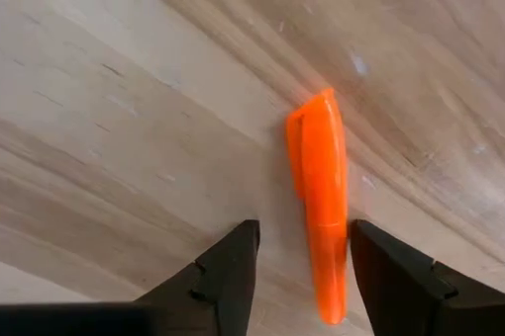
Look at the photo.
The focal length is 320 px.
Tell the distance of the fingers tips to the orange marker near <313, 124>. A rough figure will do. Reply in plain English. 4 centimetres from the fingertips.
